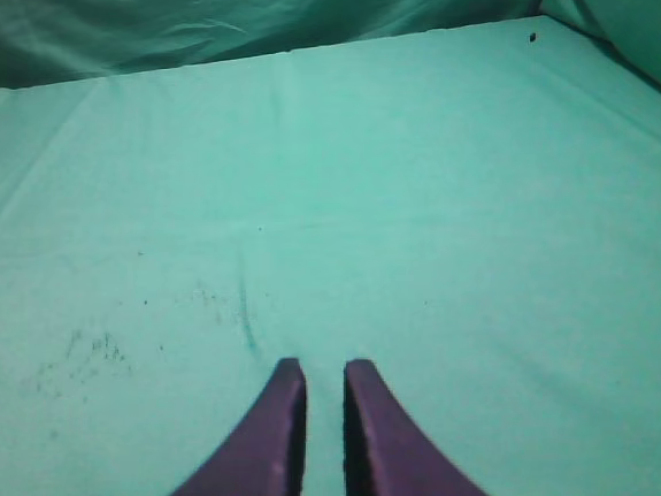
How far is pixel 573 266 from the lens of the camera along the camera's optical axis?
0.331m

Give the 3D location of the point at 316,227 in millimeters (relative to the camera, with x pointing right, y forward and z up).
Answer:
(-10, 393, 15)

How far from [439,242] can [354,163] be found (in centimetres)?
11.9

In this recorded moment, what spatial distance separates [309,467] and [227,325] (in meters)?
0.105

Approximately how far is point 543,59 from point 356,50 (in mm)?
203

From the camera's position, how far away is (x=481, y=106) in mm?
495

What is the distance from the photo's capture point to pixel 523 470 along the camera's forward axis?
0.799 feet

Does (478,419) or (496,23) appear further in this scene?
(496,23)

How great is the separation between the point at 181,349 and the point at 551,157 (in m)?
0.295

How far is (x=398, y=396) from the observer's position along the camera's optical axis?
27.9cm

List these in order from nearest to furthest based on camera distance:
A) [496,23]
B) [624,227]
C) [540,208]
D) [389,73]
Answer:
[624,227] < [540,208] < [389,73] < [496,23]

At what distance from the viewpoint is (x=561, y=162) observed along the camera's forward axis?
1.355 ft

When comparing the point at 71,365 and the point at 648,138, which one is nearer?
the point at 71,365

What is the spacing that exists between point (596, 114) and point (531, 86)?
2.82 inches

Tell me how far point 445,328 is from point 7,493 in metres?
0.228

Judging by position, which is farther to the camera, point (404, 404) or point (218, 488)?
point (404, 404)

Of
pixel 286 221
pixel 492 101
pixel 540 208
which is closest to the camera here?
pixel 540 208

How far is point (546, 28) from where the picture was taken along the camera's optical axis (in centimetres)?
60.5

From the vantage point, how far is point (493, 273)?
1.102 ft

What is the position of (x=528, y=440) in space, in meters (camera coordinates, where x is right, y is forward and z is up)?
(0.087, 0.254, -0.084)

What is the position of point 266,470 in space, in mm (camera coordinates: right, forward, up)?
(-9, 76, -29)

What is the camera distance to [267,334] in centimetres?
32.2

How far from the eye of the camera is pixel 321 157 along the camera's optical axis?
18.33 inches
